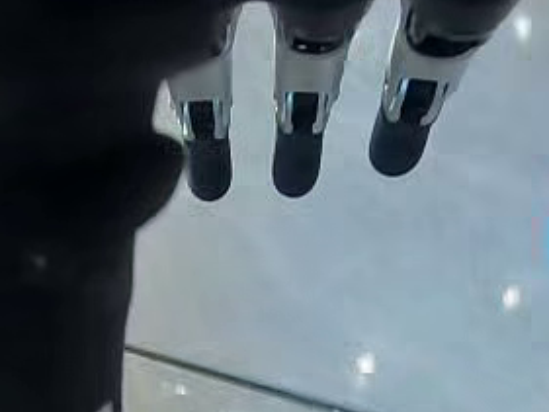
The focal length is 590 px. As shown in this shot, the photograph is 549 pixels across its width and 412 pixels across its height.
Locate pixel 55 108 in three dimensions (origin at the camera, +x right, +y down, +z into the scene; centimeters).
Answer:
(-1.8, -0.8, 5.0)

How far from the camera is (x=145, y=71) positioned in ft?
0.18

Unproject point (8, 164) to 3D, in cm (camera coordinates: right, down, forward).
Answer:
(-2.3, -0.4, 5.0)

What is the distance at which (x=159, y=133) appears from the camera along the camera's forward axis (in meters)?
0.07

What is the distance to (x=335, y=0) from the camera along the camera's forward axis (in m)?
0.07

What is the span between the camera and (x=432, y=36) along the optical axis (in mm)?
126

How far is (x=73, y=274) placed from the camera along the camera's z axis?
2.31 inches

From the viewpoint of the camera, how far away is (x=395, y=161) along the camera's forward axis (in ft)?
0.56

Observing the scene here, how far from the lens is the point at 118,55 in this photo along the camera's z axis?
5.1cm

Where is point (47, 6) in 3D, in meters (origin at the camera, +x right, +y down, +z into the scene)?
(-0.016, -0.014, 0.043)

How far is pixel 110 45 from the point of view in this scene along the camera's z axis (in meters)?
0.05

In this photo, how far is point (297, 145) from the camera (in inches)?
6.79
